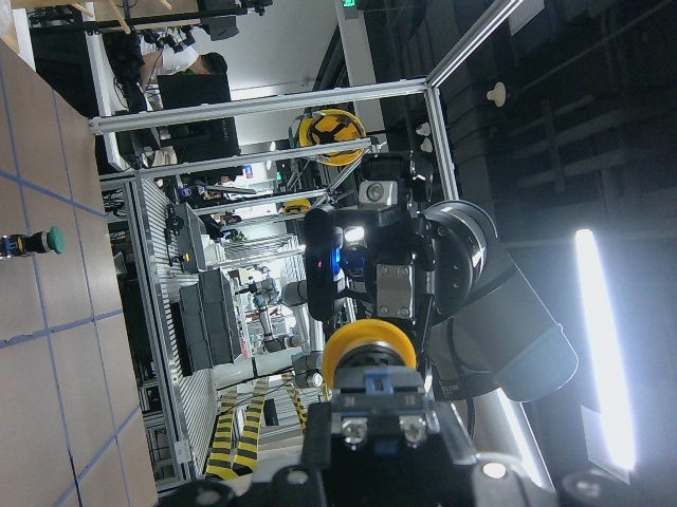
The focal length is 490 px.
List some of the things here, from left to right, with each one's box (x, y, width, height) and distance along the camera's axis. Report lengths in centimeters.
- small bottle with green cap: [0, 227, 66, 32]; 65.3 cm
- grey storage box: [180, 284, 33, 88]; 193.6 cm
- grey storage box: [199, 269, 42, 95]; 196.5 cm

